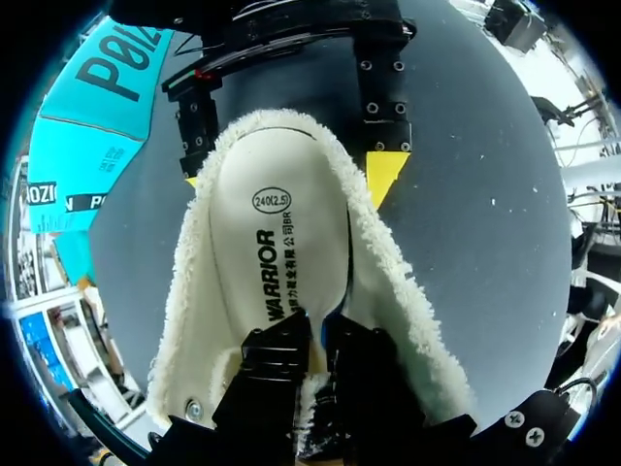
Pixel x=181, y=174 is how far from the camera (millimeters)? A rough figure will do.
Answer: 139
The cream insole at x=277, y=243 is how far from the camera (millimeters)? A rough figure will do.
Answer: 94
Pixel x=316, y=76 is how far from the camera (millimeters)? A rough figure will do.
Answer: 110
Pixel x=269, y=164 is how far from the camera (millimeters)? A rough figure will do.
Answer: 85
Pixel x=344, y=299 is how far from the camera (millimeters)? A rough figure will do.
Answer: 99
